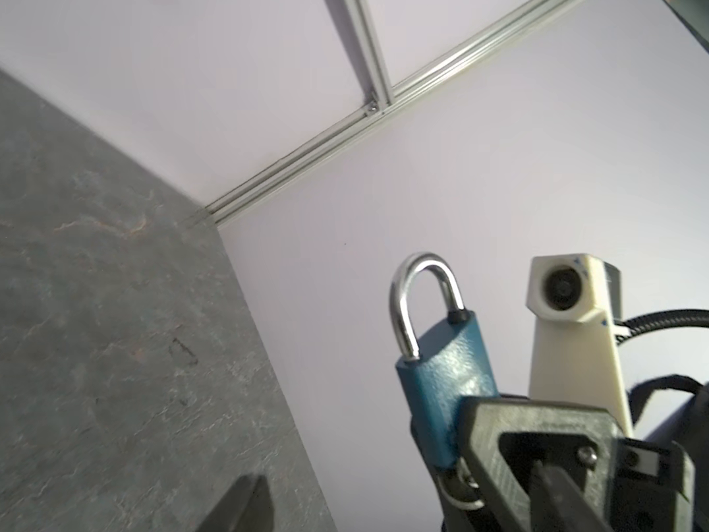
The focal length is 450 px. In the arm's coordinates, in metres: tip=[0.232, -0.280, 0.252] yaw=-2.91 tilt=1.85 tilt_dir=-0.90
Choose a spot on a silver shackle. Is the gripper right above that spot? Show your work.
Silver shackle: at (404, 336)
Spot straight below the gripper: below the image
Error right in the image: about -0.019 m
Error up in the image: about 0.046 m
Image right, in the arm's axes = (cos(yaw), sin(yaw)) = (cos(-2.91), sin(-2.91)) = (-0.973, -0.230)
Image up, in the arm's axes = (-sin(yaw), cos(yaw)) = (0.230, -0.973)
Move = error right * image right + error up * image up = -0.019 * (-0.973, -0.230) + 0.046 * (0.230, -0.973) = (0.029, -0.040) m
New position = tip + move = (0.232, -0.280) + (0.029, -0.040) = (0.261, -0.320) m
Distance to move = sqrt(0.029^2 + (-0.040)^2) = 0.049 m
Lined up (within 0.02 m)? 0.049 >= 0.02, so no
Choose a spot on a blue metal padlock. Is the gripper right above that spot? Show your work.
Blue metal padlock: at (444, 366)
Spot straight below the gripper: below the image
Error right in the image: about -0.004 m
Error up in the image: about 0.050 m
Image right, in the arm's axes = (cos(yaw), sin(yaw)) = (cos(-2.91), sin(-2.91)) = (-0.973, -0.230)
Image up, in the arm's axes = (-sin(yaw), cos(yaw)) = (0.230, -0.973)
Move = error right * image right + error up * image up = -0.004 * (-0.973, -0.230) + 0.050 * (0.230, -0.973) = (0.015, -0.048) m
New position = tip + move = (0.232, -0.280) + (0.015, -0.048) = (0.247, -0.328) m
Distance to move = sqrt(0.015^2 + (-0.048)^2) = 0.050 m
Lined up (within 0.02 m)? 0.050 >= 0.02, so no
